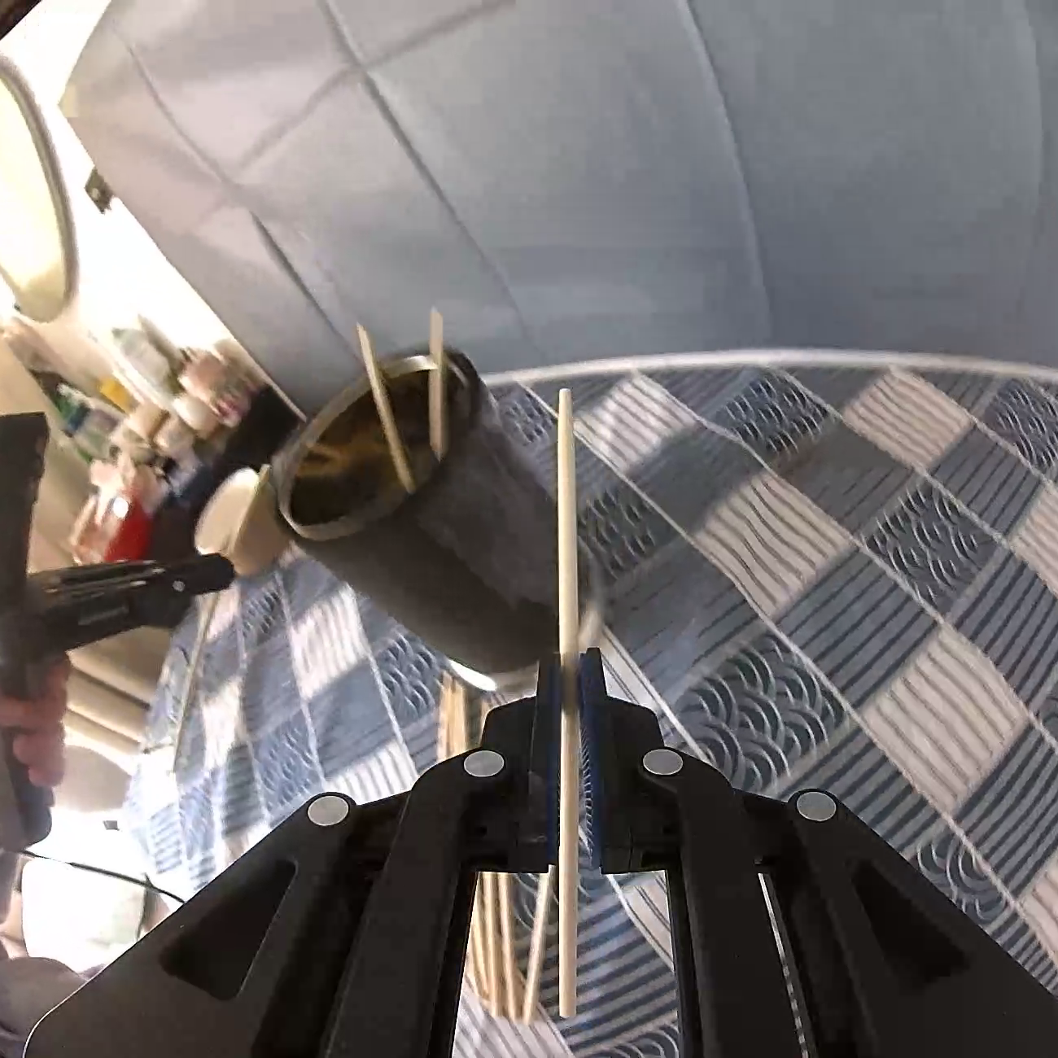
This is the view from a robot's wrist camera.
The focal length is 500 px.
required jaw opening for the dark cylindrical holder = 89 mm.
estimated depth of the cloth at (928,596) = 219 mm.
